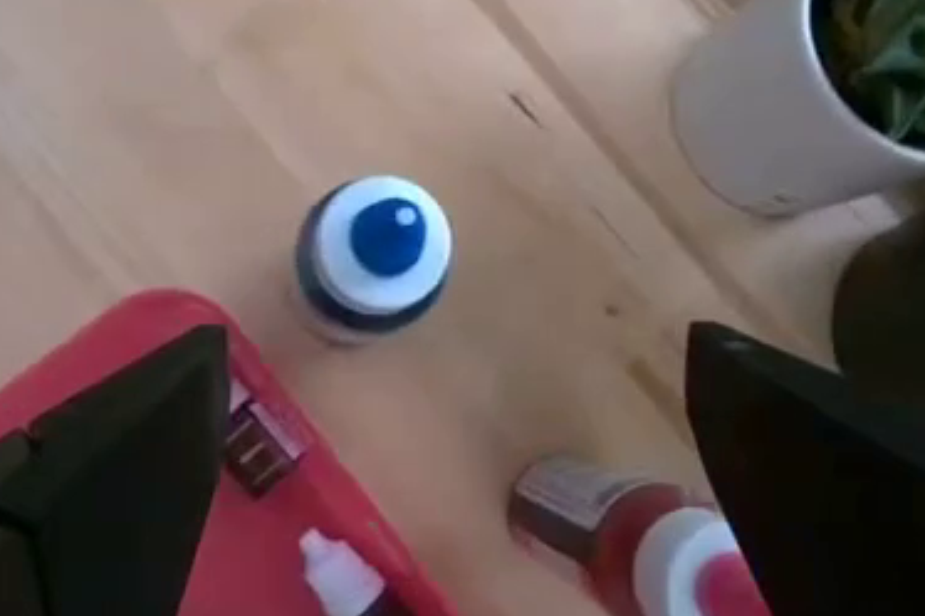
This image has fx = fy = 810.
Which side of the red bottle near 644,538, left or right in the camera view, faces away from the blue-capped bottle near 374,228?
right
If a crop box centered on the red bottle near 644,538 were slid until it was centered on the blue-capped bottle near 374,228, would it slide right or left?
left
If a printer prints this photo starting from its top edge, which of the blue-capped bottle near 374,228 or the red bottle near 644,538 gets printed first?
the blue-capped bottle
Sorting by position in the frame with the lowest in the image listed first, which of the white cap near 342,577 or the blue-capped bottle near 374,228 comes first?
the white cap
